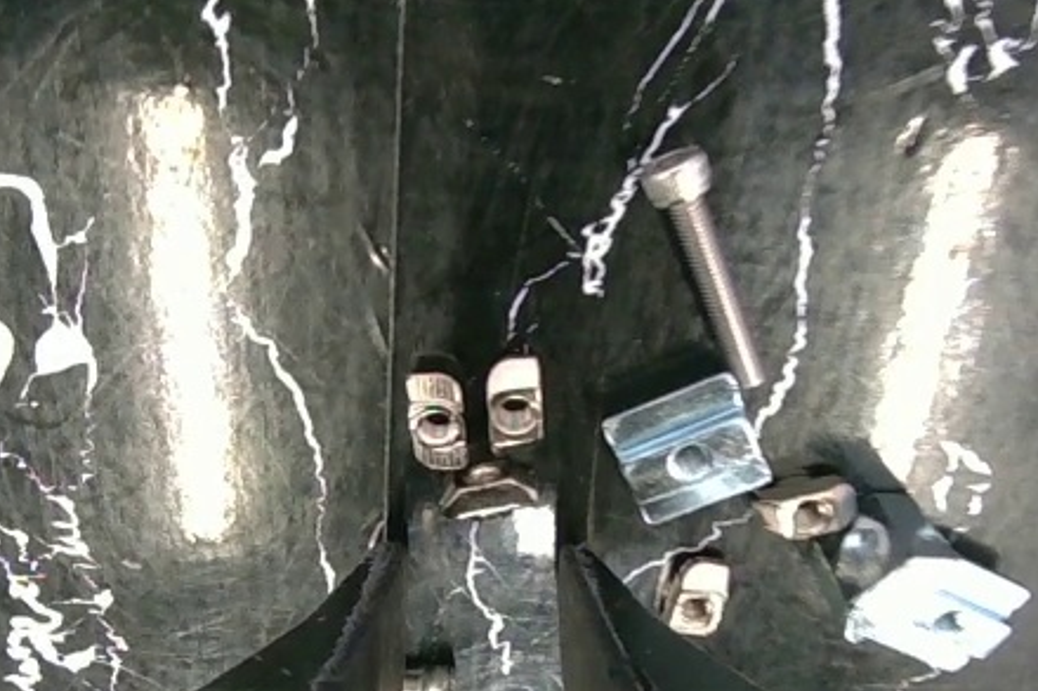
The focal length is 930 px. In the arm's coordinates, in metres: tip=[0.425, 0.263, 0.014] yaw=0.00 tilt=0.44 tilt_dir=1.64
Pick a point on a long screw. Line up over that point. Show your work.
Long screw: pixel (678, 180)
Spot straight below the gripper: (480, 559)
Offset right in the picture ≈ 0.026 m
Offset up in the picture ≈ 0.061 m
Picture right, in the arm's axes = (cos(yaw), sin(yaw)) = (cos(0.00), sin(0.00)) = (1.000, 0.000)
Picture up, in the arm's axes = (-sin(yaw), cos(yaw)) = (0.000, 1.000)
Move = offset right · picture right + offset up · picture up = 0.026 · (1.000, 0.000) + 0.061 · (0.000, 1.000) = (0.026, 0.061) m
Goal = tip + move = (0.425, 0.263) + (0.026, 0.061) = (0.451, 0.324) m
Distance to move = √(0.026² + 0.061²) = 0.066 m
Lined up before the move (within 0.02 m)? 0.066 ≥ 0.02, so no
